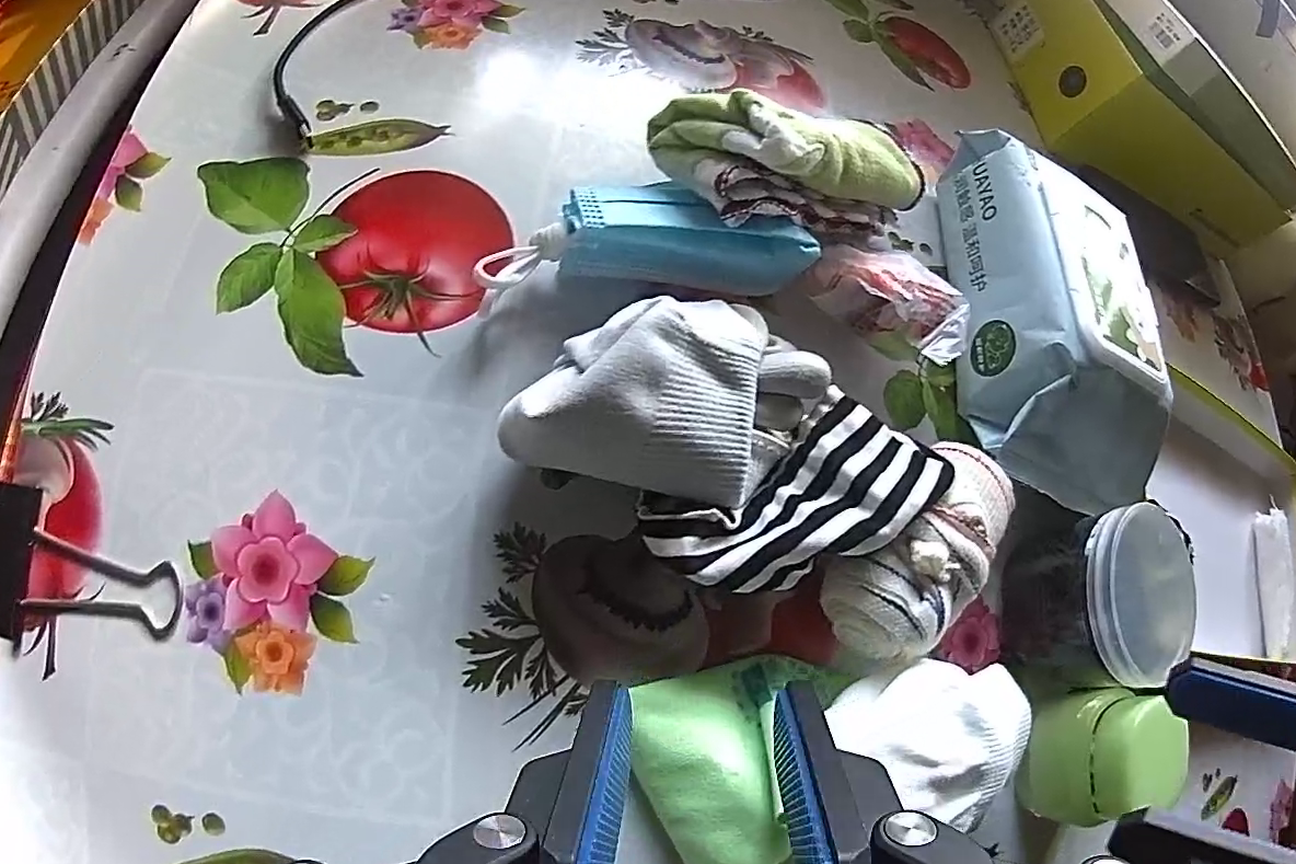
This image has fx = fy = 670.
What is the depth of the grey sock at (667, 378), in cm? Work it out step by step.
Actual size: about 5.3 cm
Edges: (643, 490), (685, 301)
Size in pixels = sqrt((685 - 643)^2 + (490 - 301)^2) = 194 px
Depth = focal length * actual size / size in pixels = 670 * 5.3 / 194 = 18.3 cm
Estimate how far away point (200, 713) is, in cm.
15.3
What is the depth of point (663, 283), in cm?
22.9
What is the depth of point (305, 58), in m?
0.193
